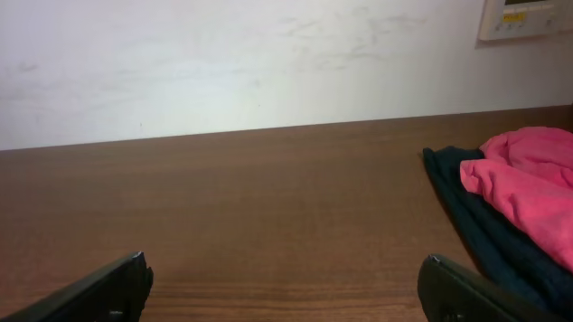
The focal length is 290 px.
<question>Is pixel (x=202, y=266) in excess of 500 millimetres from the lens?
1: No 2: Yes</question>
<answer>1</answer>
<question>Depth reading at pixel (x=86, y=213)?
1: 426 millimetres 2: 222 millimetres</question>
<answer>1</answer>
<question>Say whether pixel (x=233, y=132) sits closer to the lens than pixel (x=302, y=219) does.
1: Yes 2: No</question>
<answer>2</answer>
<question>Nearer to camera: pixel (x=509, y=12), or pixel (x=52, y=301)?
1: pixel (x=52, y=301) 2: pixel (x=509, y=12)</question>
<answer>1</answer>
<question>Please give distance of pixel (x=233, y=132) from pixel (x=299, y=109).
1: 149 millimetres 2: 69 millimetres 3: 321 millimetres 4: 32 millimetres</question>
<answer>1</answer>
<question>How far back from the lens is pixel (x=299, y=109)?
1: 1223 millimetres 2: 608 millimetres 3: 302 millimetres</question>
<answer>2</answer>
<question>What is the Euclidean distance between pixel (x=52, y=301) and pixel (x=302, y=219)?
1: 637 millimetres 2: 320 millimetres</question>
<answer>2</answer>
